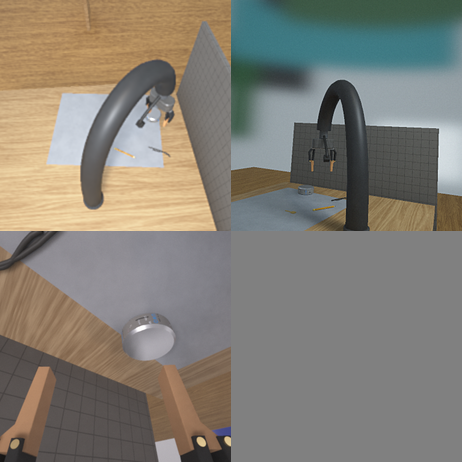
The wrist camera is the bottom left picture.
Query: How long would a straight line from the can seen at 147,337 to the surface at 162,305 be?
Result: About 5.3cm.
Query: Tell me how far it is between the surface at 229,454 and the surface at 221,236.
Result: It comes to 20.6cm.
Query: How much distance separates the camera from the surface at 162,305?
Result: Looks like 23.3cm.
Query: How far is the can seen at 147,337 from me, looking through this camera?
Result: It's roughly 23.2cm from the lens.
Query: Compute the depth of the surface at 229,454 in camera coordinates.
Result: 8.2cm.
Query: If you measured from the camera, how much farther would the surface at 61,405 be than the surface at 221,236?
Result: The gap is 15.7cm.
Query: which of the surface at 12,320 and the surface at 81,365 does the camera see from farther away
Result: It would be the surface at 81,365.
